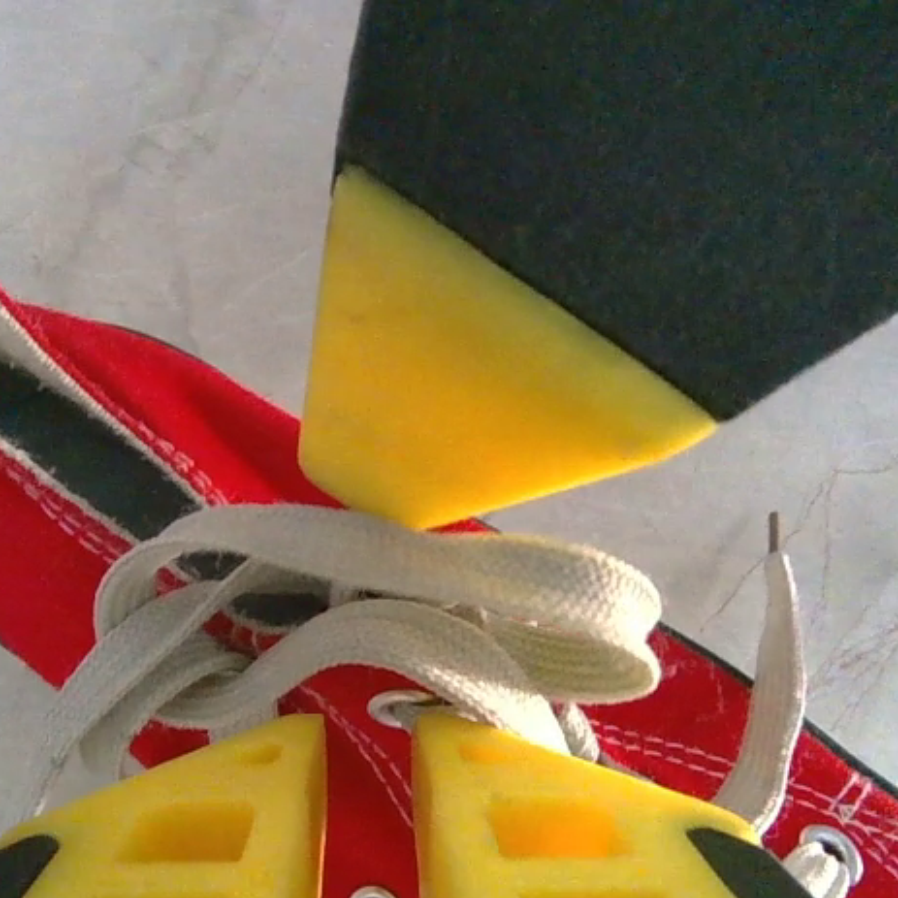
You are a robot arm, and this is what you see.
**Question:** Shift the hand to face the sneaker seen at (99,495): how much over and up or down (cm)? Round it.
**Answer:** 4 centimeters left / 2 centimeters up

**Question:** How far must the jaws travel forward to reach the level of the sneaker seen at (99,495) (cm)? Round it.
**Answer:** ~3 centimeters

